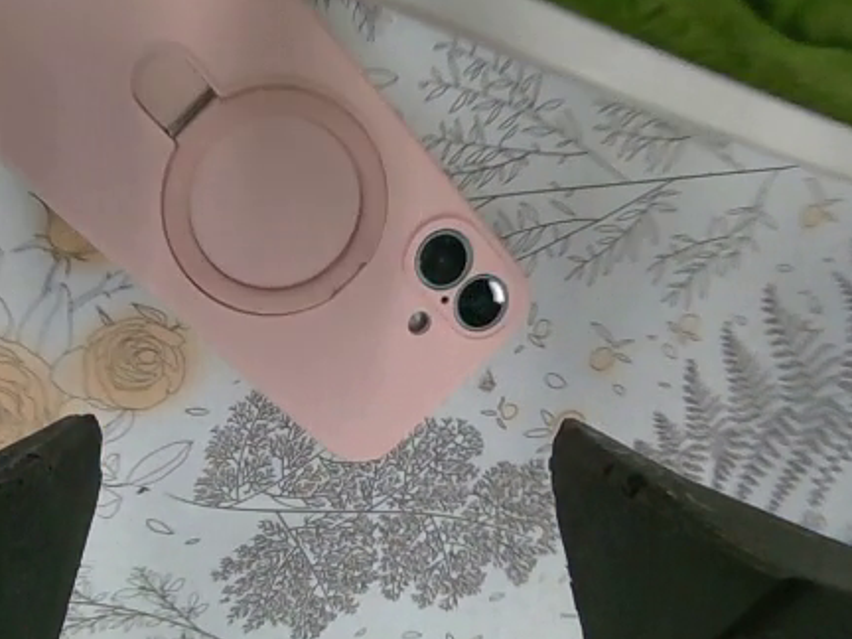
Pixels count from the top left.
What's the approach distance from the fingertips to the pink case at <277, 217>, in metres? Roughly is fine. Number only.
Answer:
0.06
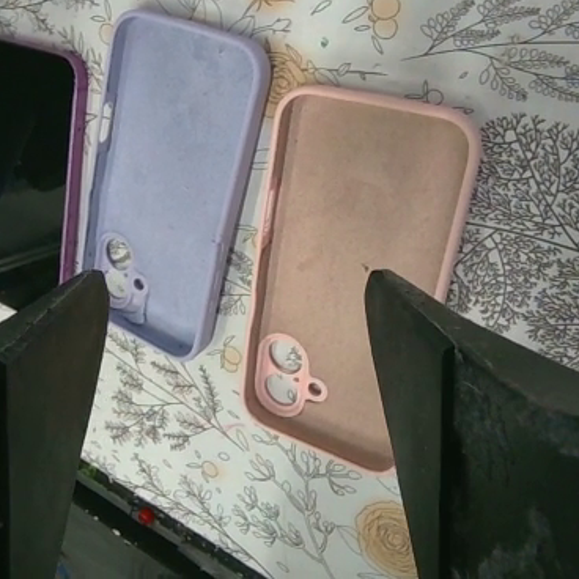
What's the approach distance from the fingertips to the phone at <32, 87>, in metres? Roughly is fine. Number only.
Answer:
0.16
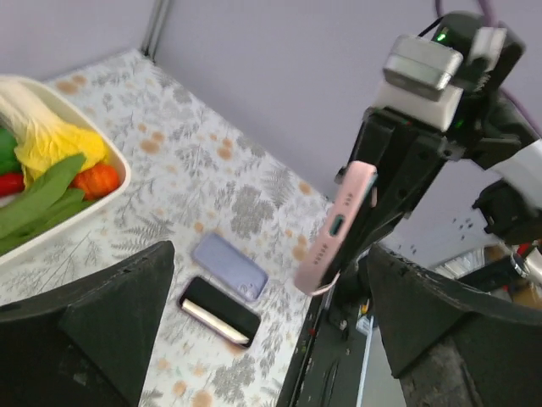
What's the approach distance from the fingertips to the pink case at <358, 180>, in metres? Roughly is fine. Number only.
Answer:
0.04
